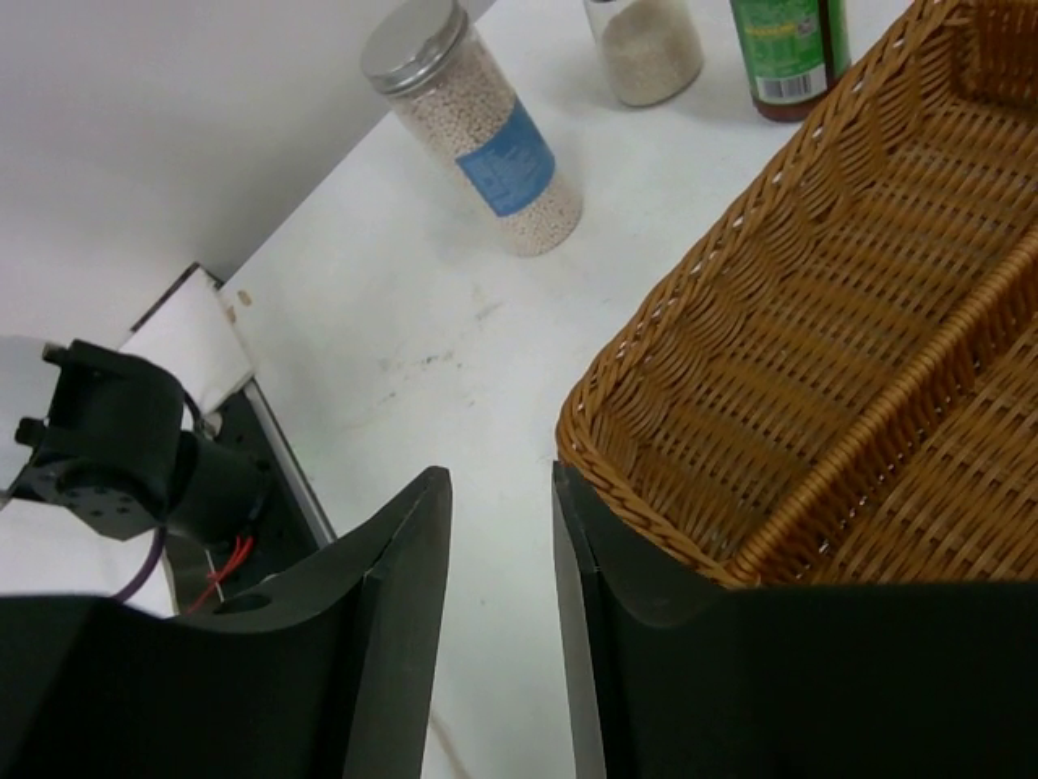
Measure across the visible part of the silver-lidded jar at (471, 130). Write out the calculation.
Real size ≈ 5.5 cm
Edge pixels: (435, 159), (516, 95)
Size in pixels = √((516 - 435)² + (159 - 95)²) = 103 px
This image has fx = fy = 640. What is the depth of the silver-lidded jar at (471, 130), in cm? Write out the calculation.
Distance from the camera = focal length × real size / size in pixels = 640 × 5.5 / 103 = 34.2 cm
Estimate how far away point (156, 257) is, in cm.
61.2
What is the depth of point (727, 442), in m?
0.29
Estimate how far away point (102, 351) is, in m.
0.34
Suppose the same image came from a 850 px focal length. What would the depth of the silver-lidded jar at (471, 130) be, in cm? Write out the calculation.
Distance from the camera = focal length × real size / size in pixels = 850 × 5.5 / 103 = 45.4 cm
